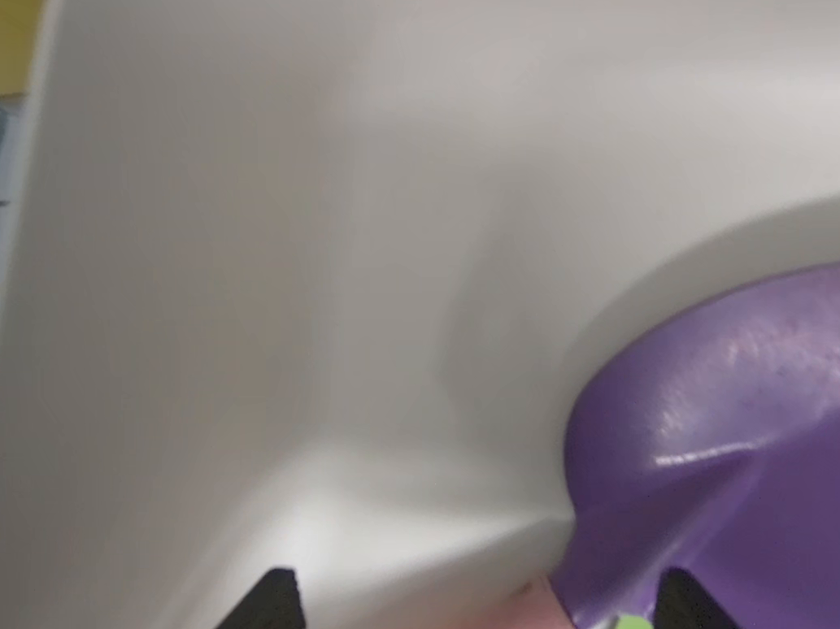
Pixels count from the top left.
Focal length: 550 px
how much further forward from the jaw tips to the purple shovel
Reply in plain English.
The forward offset of the purple shovel from the gripper's fingertips along the tool axis is 2.9 cm.

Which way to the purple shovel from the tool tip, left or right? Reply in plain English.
The purple shovel lies to the gripper's right.

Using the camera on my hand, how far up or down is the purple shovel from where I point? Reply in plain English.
In the wrist view, the vertical jog that puts the tool tip in line with the purple shovel is 0.6 cm up.

